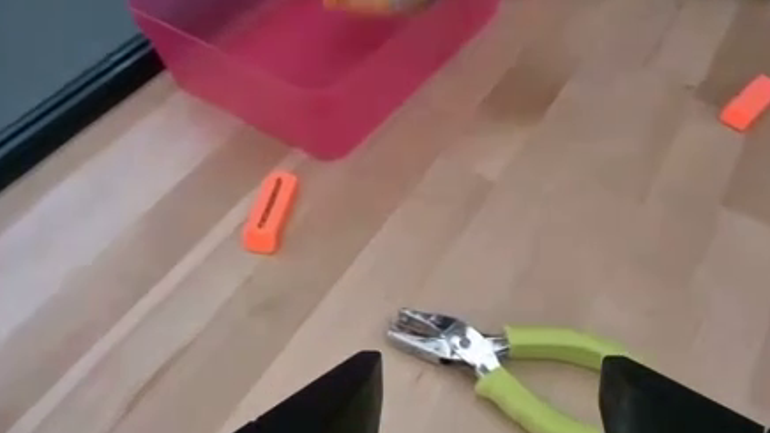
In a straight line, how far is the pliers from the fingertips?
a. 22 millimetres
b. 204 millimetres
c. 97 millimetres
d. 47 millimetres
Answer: b
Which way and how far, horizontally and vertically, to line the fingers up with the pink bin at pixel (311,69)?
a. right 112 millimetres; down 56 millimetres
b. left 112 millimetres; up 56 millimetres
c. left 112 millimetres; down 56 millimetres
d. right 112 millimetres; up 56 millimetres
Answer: b
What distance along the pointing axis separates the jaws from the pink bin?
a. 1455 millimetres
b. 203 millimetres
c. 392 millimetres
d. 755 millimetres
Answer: c
